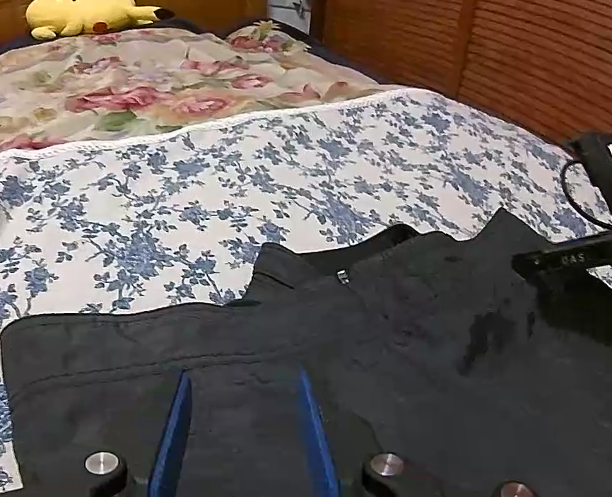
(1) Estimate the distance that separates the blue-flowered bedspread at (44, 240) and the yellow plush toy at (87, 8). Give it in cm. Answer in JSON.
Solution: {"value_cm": 109.9}
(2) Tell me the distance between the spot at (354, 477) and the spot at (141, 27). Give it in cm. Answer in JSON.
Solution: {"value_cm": 137.3}
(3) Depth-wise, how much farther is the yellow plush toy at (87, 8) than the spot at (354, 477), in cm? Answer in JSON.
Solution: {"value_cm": 96.0}
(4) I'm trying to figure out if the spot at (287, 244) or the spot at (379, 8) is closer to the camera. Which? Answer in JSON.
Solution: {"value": "spot at (287, 244)"}
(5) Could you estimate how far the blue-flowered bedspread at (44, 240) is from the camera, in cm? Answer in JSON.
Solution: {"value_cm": 31.5}
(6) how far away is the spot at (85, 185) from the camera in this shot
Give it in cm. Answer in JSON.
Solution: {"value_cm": 40.6}
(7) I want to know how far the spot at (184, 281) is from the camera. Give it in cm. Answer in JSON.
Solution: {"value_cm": 30.8}
